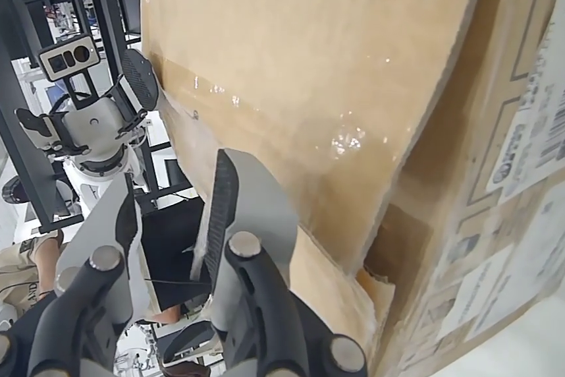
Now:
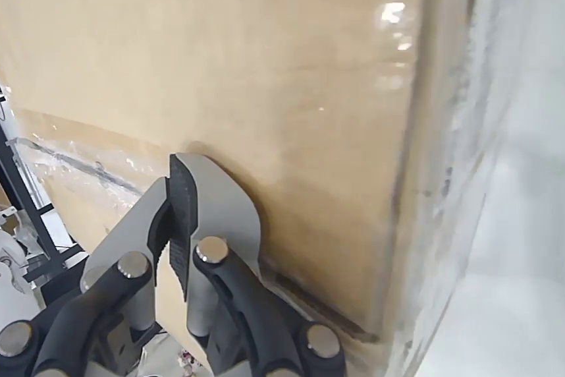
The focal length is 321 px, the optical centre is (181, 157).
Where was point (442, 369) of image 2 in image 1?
out of view
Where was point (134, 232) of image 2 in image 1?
moved
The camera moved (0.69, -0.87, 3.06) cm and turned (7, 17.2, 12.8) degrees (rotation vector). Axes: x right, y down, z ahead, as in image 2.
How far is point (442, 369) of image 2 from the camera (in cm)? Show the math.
Match in image 1: out of view, so can't triangulate
Estimated depth ≈ 25.0 cm
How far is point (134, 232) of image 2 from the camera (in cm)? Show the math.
Match in image 1: it moved, so can't triangulate
Estimated depth ≈ 9.7 cm
